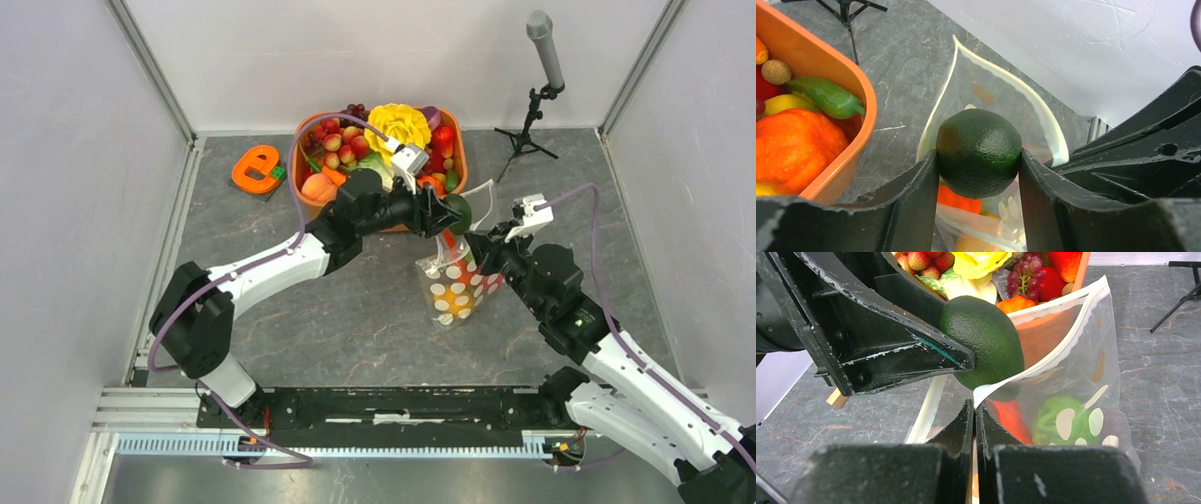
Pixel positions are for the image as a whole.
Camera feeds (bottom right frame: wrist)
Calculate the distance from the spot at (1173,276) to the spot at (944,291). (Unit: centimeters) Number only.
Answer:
45.2
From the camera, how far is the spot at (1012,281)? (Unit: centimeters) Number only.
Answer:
36.7
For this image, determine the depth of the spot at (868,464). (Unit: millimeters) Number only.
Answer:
32
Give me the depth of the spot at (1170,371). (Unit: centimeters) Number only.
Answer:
35.5
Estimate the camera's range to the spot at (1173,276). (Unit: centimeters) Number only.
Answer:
44.4
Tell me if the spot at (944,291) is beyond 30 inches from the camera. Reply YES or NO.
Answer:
NO.
